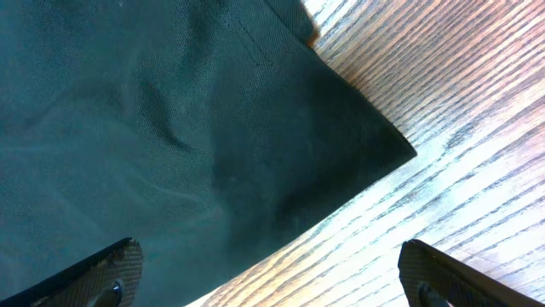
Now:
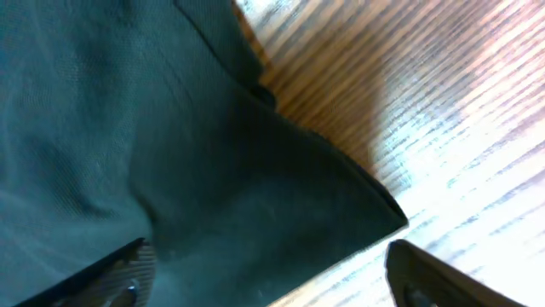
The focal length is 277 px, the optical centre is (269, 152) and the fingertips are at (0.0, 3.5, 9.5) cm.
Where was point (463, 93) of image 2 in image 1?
[457, 71]
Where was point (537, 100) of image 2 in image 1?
[515, 77]
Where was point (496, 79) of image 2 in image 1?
[481, 61]
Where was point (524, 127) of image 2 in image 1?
[506, 98]
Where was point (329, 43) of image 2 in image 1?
[357, 34]
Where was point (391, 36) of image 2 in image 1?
[402, 28]
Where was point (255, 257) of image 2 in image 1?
[294, 189]
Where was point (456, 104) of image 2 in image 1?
[451, 79]
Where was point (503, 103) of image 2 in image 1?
[488, 79]
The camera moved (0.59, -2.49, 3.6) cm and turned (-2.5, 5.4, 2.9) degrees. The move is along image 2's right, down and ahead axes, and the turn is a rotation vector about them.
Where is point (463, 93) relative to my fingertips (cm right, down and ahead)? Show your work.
Match in image 1: (457, 71)
Lens distortion: small
With the camera's turn undone = (457, 71) rotated by (2.5, -5.4, -2.9) degrees = (419, 54)
Parallax in x = 419 − 463 = -44 px
Pixels from centre = 419 − 269 = 150 px
Depth = (focal length × move right − pixels from centre × move ahead) ÷ parallax = (277 × 0.59 − 150 × 3.6) ÷ (-44) = (163.43 − 540) ÷ (-44) = -376.57 ÷ (-44) = 8.6 cm
Right of the camera = (x − centre x) × depth ÷ focal length = (463 − 269) × 8.6 ÷ 277 = 6.0 cm
Down from the camera = (y − centre y) × depth ÷ focal length = (93 − 152) × 8.6 ÷ 277 = -1.8 cm
Offset = (right, down, depth) − fingertips = (6.0, -1.8, 8.6) − (0.0, 3.5, 9.5) = (6.0, -5.3, -0.9) cm
If I closed now, would that point be between the fingertips? no
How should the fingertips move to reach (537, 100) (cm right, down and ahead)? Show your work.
Match in image 1: (515, 77)
Lens distortion: small
With the camera's turn undone = (515, 77) rotated by (2.5, -5.4, -2.9) degrees = (471, 59)
Parallax in x = 471 − 537 = -66 px
Pixels from centre = 471 − 269 = 202 px
Depth = (focal length × move right − pixels from centre × move ahead) ÷ parallax = (277 × 0.59 − 202 × 3.6) ÷ (-66) = (163.43 − 727.2) ÷ (-66) = -563.77 ÷ (-66) = 8.5 cm
Right of the camera = (x − centre x) × depth ÷ focal length = (537 − 269) × 8.5 ÷ 277 = 8.2 cm
Down from the camera = (y − centre y) × depth ÷ focal length = (100 − 152) × 8.5 ÷ 277 = -1.6 cm
Offset = (right, down, depth) − fingertips = (8.2, -1.6, 8.5) − (0.0, 3.5, 9.5) = (8.2, -5.1, -1.0) cm
If I closed now, would that point be between the fingertips? no
